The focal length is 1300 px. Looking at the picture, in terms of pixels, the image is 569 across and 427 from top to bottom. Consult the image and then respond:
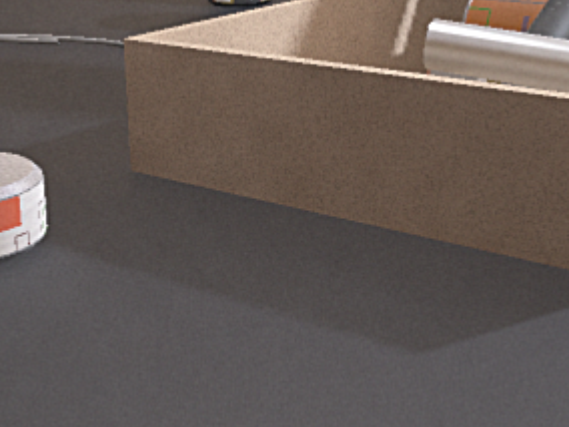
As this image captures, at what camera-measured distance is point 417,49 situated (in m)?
0.913

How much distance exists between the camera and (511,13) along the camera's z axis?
2.720ft

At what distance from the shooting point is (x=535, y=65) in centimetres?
64.4

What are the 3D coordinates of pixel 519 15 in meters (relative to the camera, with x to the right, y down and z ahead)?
(0.151, -0.127, 0.825)

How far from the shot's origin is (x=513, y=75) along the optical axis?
2.138ft

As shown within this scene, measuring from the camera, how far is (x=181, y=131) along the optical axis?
69.0cm

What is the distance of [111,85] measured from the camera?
3.074 feet

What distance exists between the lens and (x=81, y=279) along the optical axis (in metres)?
0.565

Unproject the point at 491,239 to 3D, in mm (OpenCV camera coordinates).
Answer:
(92, 11, 582)

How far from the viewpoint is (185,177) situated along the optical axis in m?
0.698

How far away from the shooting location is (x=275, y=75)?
0.638 m
